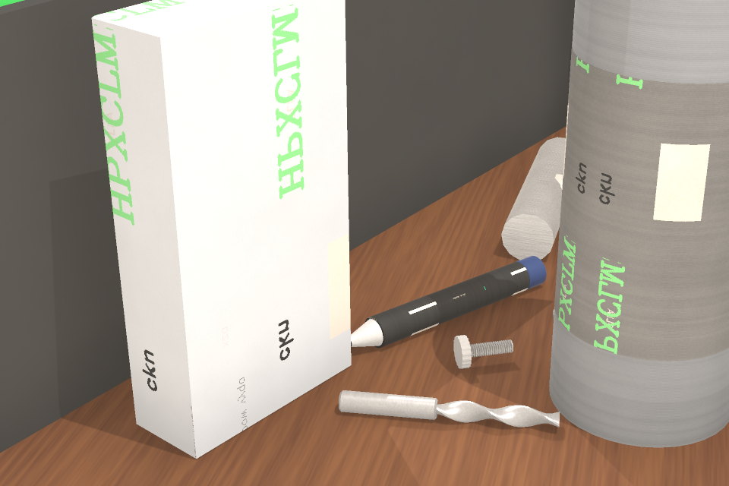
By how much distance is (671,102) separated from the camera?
0.419 m

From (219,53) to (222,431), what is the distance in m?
0.153

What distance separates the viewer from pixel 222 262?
0.456 metres

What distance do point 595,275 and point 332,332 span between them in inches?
4.70

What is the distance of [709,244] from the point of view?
443mm

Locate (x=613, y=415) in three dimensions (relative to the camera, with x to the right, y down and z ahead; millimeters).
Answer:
(98, 68, 480)

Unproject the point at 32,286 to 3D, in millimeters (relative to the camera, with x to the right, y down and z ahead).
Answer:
(-128, 17, 473)

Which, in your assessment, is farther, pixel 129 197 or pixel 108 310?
pixel 108 310

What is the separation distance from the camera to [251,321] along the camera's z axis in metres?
0.478

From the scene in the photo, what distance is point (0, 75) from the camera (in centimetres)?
43.5

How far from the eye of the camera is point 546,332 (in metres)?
0.563

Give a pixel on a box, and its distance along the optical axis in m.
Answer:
(227, 206), 0.449 m

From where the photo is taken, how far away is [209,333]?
0.462 metres

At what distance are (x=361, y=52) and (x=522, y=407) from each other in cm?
20.4

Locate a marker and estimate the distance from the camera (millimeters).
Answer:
[449,303], 564 millimeters

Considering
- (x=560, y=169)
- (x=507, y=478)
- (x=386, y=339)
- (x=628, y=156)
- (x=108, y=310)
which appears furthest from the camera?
(x=560, y=169)

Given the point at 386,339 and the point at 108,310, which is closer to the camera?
the point at 108,310

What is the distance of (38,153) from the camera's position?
1.502 ft

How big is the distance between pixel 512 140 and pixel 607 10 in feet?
1.076
